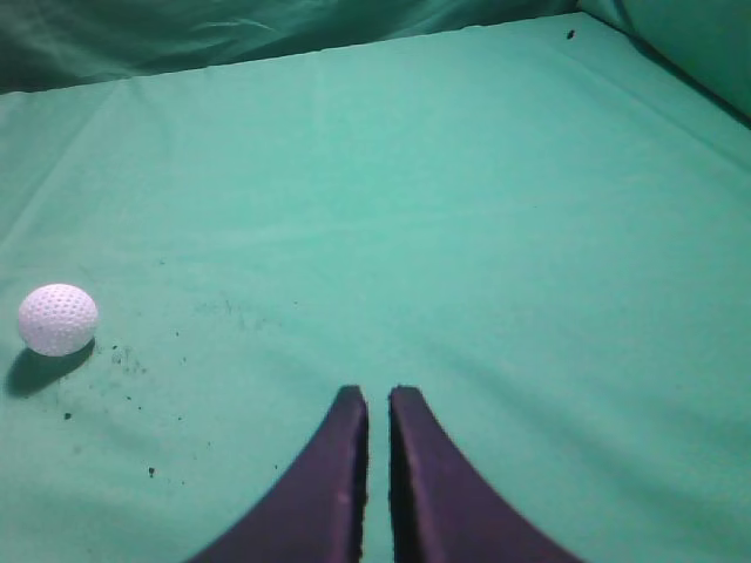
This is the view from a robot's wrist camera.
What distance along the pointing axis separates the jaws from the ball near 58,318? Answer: 176 mm ahead.
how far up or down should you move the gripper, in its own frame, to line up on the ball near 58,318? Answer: It's 84 mm down.
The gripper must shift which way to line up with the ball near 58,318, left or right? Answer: Hmm, left.
